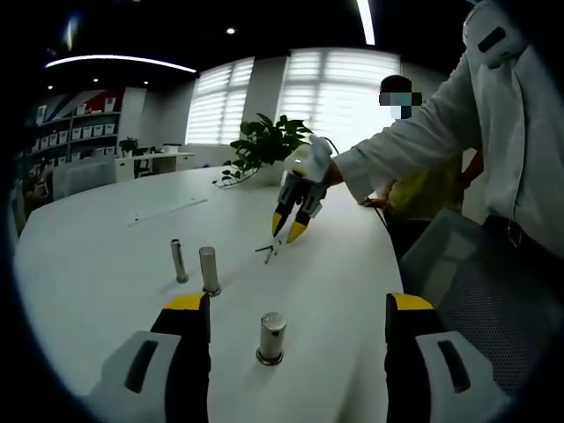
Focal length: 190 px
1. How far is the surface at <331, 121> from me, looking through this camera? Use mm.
2251 millimeters
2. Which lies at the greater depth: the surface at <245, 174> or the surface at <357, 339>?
the surface at <245, 174>
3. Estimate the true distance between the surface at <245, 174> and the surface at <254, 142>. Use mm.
172 millimeters
